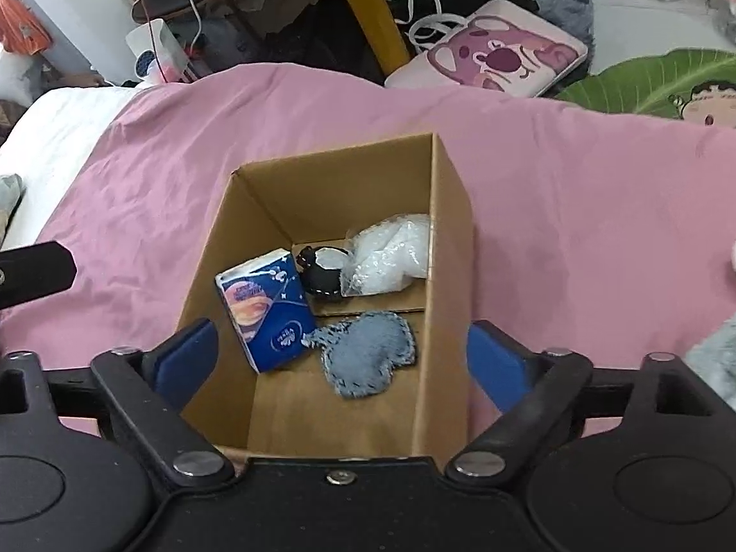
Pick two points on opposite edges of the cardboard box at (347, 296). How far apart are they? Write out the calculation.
True size ~ 17.0 cm
Endpoints: (189, 292), (471, 300)
Size in the image = sqrt((471 - 189)**2 + (300 - 292)**2) = 282 px
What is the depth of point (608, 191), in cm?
29.9
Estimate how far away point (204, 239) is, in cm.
45.5
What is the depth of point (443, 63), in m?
0.979
